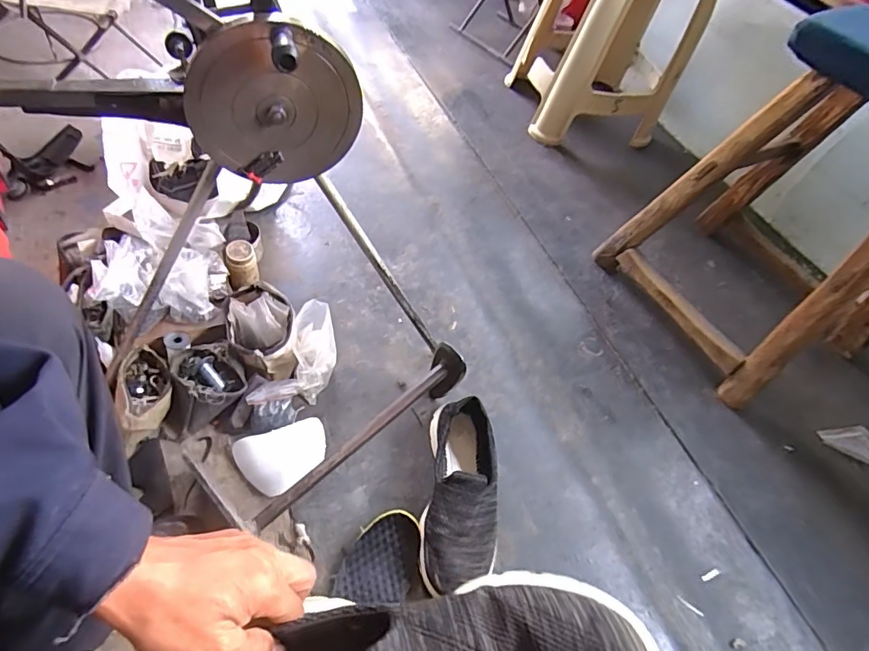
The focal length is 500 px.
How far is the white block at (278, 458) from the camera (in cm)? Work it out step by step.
Opposite edges: (234, 464), (325, 437)
True size ≈ 13.3 cm
Size in the image = √((325 - 234)² + (464 - 437)²) = 95 px
Distance = focal length × true size / size in the image = 500 × 13.3 / 95 = 70.0 cm
